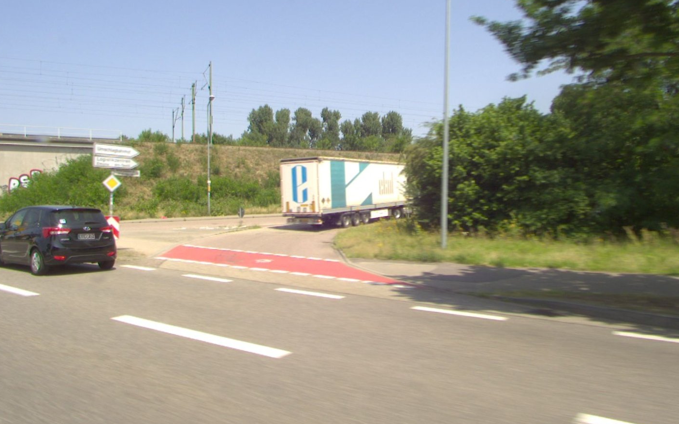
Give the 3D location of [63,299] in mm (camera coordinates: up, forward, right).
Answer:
(-1423, 8034, -4696)

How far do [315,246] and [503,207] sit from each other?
7.62m

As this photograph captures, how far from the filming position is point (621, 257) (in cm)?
1165

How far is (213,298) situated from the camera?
8.33 metres

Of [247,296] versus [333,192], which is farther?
[333,192]

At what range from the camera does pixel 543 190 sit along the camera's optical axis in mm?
17412

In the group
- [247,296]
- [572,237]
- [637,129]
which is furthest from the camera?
[572,237]

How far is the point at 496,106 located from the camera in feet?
70.5

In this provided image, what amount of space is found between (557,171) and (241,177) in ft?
107

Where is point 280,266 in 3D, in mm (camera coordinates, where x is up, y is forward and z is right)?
(-1452, 13193, -1648)

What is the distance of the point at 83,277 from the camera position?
410 inches

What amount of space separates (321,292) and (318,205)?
16.6m

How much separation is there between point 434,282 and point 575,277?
3.06 meters

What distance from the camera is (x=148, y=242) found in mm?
19457

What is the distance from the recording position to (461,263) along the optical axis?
13268mm

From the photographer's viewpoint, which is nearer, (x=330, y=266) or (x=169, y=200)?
(x=330, y=266)

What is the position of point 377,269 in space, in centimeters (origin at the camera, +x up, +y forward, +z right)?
(-152, 1318, 105)

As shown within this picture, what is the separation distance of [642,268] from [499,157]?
24.7 ft

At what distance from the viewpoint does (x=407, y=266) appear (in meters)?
13.3

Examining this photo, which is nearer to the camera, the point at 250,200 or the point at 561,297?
the point at 561,297

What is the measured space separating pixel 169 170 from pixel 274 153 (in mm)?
12176

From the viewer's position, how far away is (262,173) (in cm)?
4703

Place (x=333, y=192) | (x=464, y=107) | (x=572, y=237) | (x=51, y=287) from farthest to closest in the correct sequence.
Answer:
(x=333, y=192) > (x=464, y=107) > (x=572, y=237) > (x=51, y=287)
